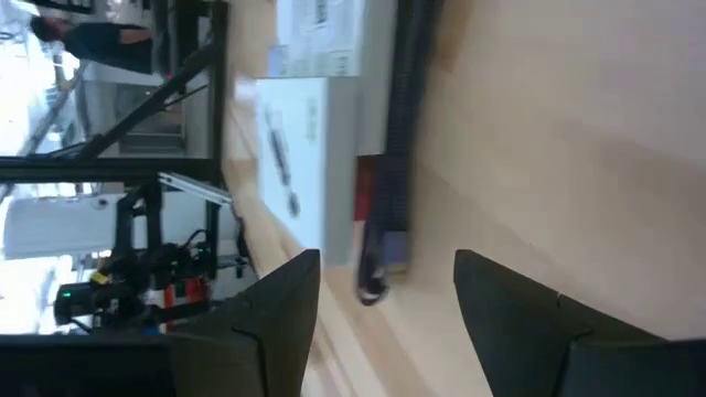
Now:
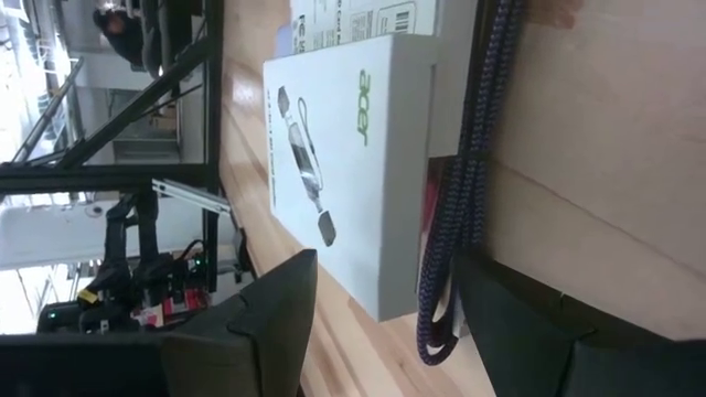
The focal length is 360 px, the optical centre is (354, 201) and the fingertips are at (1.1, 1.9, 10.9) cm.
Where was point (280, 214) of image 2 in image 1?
[266, 196]
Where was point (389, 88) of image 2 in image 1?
[326, 111]
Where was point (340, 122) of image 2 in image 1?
[301, 130]
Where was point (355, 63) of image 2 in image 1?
[307, 92]
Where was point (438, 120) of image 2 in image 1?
[364, 131]
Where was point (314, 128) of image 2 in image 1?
[287, 131]
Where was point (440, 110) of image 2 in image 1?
[365, 125]
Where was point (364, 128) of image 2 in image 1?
[314, 136]
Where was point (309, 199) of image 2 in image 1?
[282, 185]
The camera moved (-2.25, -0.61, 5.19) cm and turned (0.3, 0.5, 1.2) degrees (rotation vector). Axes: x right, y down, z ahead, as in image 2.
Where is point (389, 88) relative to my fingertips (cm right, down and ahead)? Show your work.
In image 1: (326, 111)
Lens distortion: small
With the camera's turn undone = (326, 111) rotated by (-0.3, -0.5, -1.2) degrees = (321, 114)
Disparity in x = 321 - 389 = -68 px
Pixels from centre = 321 - 354 = -33 px
Depth = (focal length · move right - pixels from centre · move ahead) / disparity = (360 · (-2.25) - (-33) · 5.19) / (-68) = (-810 - (-171.27)) / (-68) = -638.73 / (-68) = 9.4 cm
Right of the camera = (x - centre x) · depth / focal length = (389 - 354) · 9.4 / 360 = 0.9 cm
Down from the camera = (y - centre y) · depth / focal length = (88 - 201) · 9.4 / 360 = -3.0 cm
Offset = (right, down, depth) - fingertips = (0.9, -3.0, 9.4) - (1.1, 1.9, 10.9) = (-0.2, -4.9, -1.5) cm
Is that point where the fingertips would close? no
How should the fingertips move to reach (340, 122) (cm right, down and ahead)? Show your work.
In image 1: (301, 130)
Lens distortion: small
With the camera's turn undone = (301, 130) rotated by (-0.3, -0.5, -1.2) degrees = (296, 133)
Disparity in x = 296 - 340 = -44 px
Pixels from centre = 296 - 354 = -58 px
Depth = (focal length · move right - pixels from centre · move ahead) / disparity = (360 · (-2.25) - (-58) · 5.19) / (-44) = (-810 - (-301.02)) / (-44) = -508.98 / (-44) = 11.6 cm
Right of the camera = (x - centre x) · depth / focal length = (340 - 354) · 11.6 / 360 = -0.5 cm
Down from the camera = (y - centre y) · depth / focal length = (122 - 201) · 11.6 / 360 = -2.5 cm
Offset = (right, down, depth) - fingertips = (-0.5, -2.5, 11.6) - (1.1, 1.9, 10.9) = (-1.6, -4.4, 0.7) cm
Is that point where the fingertips would close? no
